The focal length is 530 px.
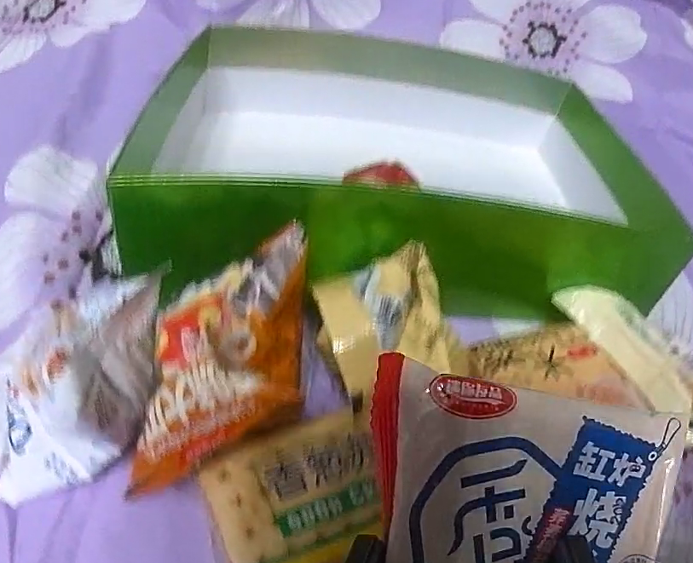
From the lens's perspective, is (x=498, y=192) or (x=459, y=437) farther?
(x=498, y=192)

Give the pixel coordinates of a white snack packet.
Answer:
(522, 505)

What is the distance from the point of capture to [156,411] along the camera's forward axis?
159 millimetres

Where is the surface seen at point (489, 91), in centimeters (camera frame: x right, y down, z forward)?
(9.7, -14.6, 36.7)

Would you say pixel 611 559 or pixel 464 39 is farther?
pixel 464 39

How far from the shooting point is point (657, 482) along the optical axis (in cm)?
10.3

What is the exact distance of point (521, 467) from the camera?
0.10 m

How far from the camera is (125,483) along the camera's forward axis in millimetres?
167

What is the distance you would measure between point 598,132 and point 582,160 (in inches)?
0.99

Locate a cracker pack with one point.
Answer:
(291, 514)

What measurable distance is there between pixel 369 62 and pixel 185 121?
0.13 meters

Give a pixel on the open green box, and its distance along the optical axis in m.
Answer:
[479,241], 0.216 m

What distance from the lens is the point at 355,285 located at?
7.40 inches

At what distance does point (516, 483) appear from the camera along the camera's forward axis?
103mm

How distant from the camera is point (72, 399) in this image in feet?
0.43

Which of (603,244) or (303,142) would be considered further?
(303,142)

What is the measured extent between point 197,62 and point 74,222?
125mm

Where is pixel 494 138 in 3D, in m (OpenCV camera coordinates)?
(0.110, -0.117, 0.395)

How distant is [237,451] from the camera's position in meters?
0.17

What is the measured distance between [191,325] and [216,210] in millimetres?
49
